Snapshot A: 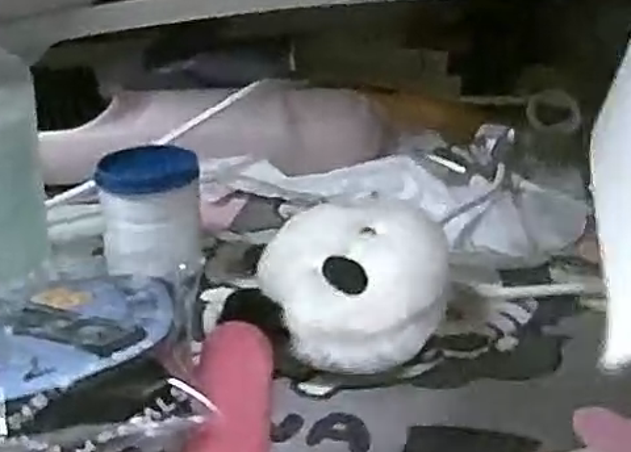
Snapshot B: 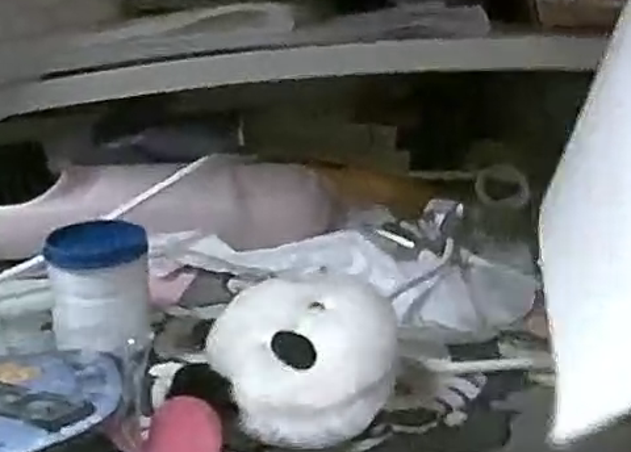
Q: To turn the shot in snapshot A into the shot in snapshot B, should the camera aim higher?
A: Yes
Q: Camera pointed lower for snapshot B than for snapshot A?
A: No
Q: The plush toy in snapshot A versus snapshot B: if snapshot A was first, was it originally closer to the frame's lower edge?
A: No
